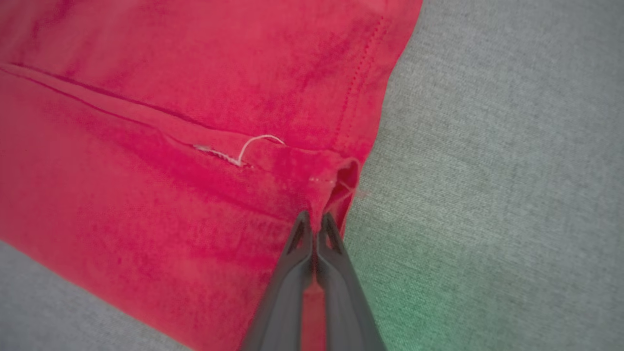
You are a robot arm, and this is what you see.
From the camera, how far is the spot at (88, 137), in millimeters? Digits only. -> 115
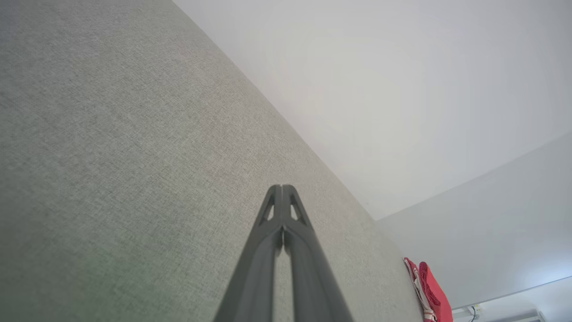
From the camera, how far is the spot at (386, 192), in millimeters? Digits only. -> 765
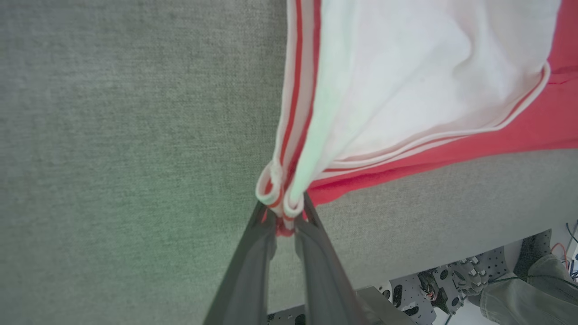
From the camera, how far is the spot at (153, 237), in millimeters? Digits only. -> 121
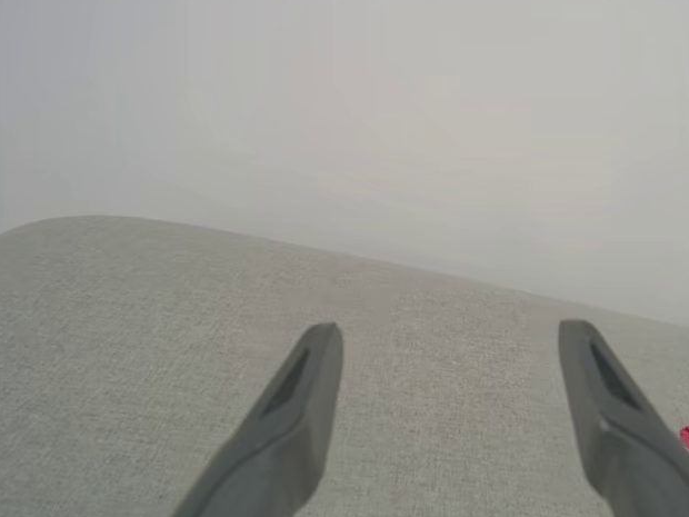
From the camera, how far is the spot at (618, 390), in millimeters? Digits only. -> 84
